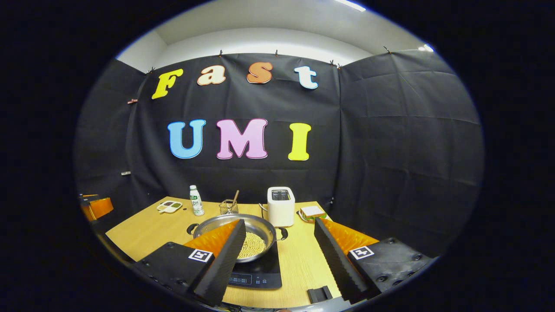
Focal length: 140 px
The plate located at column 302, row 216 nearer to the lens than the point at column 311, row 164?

Yes

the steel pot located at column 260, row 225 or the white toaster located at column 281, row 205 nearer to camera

The steel pot

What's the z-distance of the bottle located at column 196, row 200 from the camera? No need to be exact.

26 inches

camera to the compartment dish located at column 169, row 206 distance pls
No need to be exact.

26 inches

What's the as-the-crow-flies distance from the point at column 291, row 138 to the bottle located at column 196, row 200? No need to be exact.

32 inches

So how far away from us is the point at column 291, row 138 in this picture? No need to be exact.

41 inches

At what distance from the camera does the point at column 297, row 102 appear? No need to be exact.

40 inches

